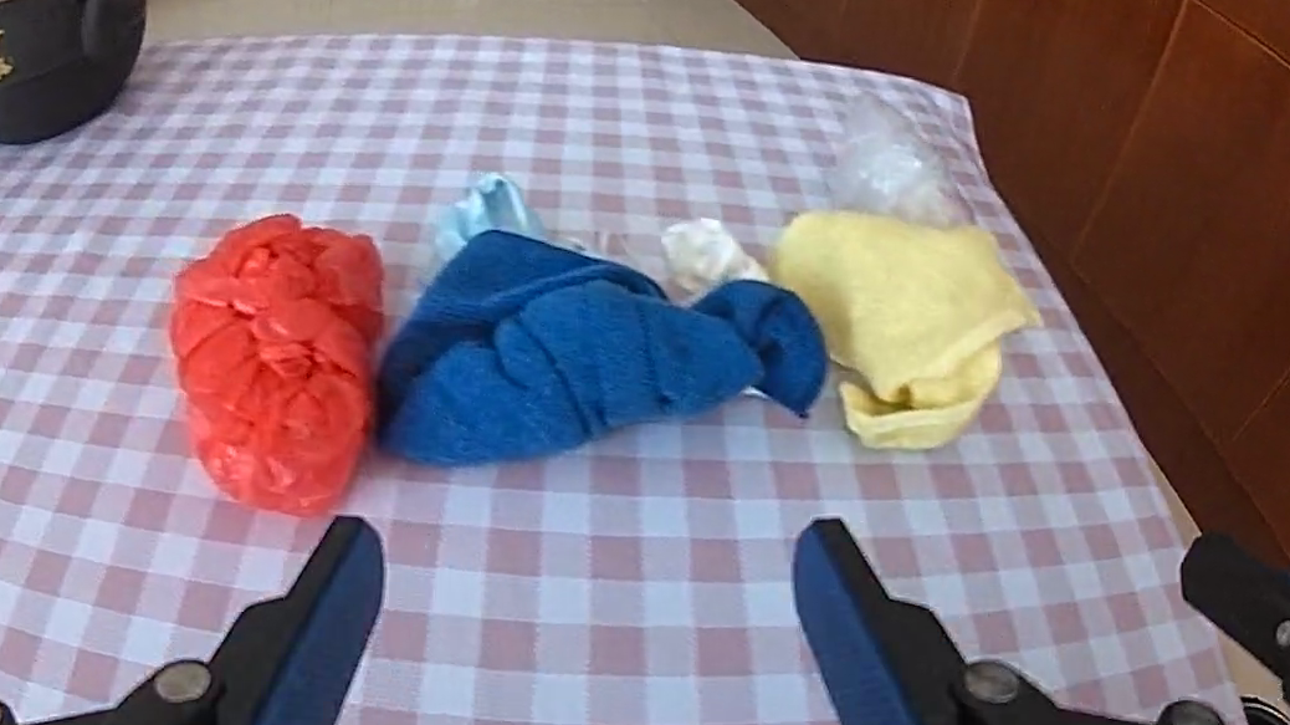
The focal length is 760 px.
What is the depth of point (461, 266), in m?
0.24
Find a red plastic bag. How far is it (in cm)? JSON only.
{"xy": [274, 332], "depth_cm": 20.4}
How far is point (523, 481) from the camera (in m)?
0.23
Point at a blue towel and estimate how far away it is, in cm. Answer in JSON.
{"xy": [528, 348], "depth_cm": 21.6}
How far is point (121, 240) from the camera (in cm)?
30.0
